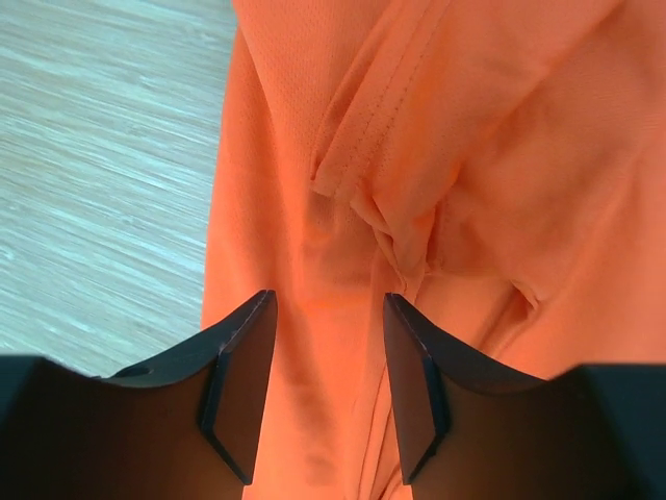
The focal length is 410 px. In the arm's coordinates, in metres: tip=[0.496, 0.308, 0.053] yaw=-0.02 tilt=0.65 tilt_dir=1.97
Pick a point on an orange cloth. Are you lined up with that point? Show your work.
Orange cloth: pixel (459, 156)
Going straight down, the gripper lands at: (338, 285)
Offset right in the picture ≈ 0.042 m
Offset up in the picture ≈ 0.051 m
Picture right, in the arm's axes = (cos(yaw), sin(yaw)) = (cos(-0.02), sin(-0.02)) = (1.000, -0.020)
Picture up, in the arm's axes = (-sin(yaw), cos(yaw)) = (0.020, 1.000)
Move = offset right * picture right + offset up * picture up = 0.042 * (1.000, -0.020) + 0.051 * (0.020, 1.000) = (0.043, 0.050) m
Goal = tip + move = (0.496, 0.308) + (0.043, 0.050) = (0.539, 0.358) m
Distance to move = sqrt(0.043^2 + 0.050^2) = 0.066 m
Lined up (within 0.02 m)? 0.066 >= 0.02, so no
